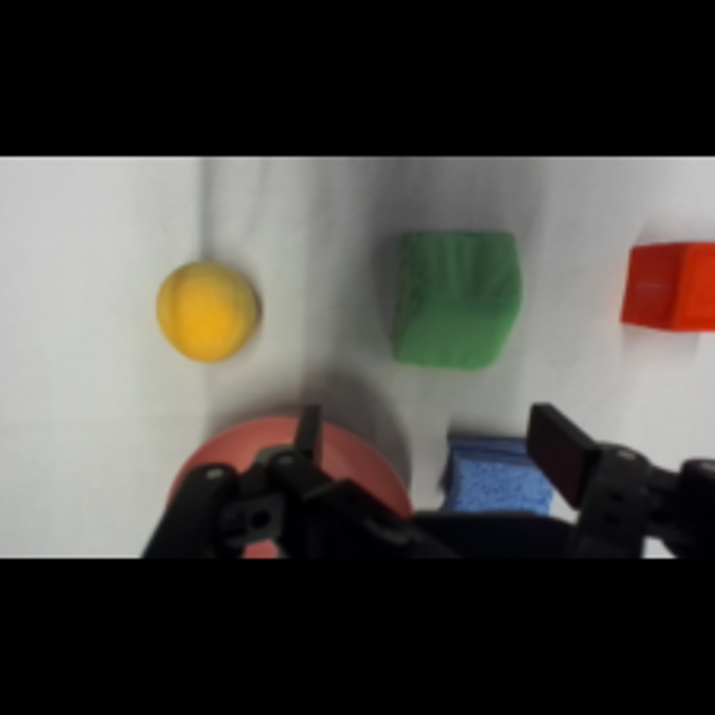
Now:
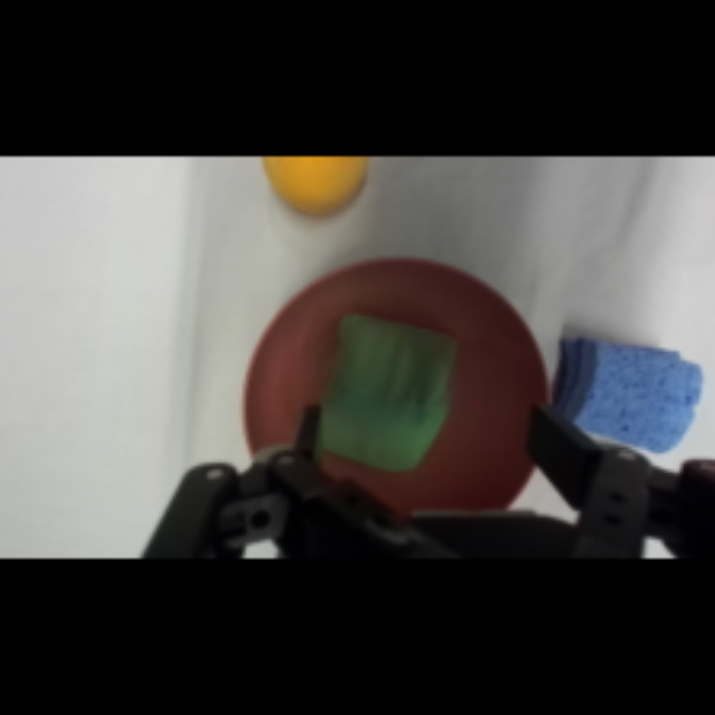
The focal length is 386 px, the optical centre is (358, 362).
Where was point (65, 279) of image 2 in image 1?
[14, 415]
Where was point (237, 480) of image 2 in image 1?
on the gripper
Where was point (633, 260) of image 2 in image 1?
[506, 366]
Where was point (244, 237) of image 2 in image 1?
[161, 371]
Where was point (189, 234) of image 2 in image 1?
[114, 371]
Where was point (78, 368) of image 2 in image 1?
[37, 486]
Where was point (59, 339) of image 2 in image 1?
[17, 464]
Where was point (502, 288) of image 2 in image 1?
[392, 398]
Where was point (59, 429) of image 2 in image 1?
[29, 534]
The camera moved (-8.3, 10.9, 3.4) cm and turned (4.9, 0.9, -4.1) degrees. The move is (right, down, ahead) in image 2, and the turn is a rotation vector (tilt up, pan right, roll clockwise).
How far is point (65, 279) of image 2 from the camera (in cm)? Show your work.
Same point in image 1: (14, 415)
Lens distortion: small
Corrected for the turn = (14, 415) rotated by (-4.9, -0.9, 4.1) degrees = (-6, 424)
Disparity in y = 424 − 279 = 145 px
Pixels from centre = 424 − 362 = 62 px
Depth = (focal length × move down − pixels from centre × move ahead) / disparity = (386 × 10.9 − 62 × 3.4) / 145 = (4207.4 − 210.8) / 145 = 3996.6 / 145 = 27.6 cm
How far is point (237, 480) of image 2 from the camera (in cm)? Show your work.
Same point in image 1: it moves with the camera, so can't triangulate
Depth by eye ≈ 10.3 cm
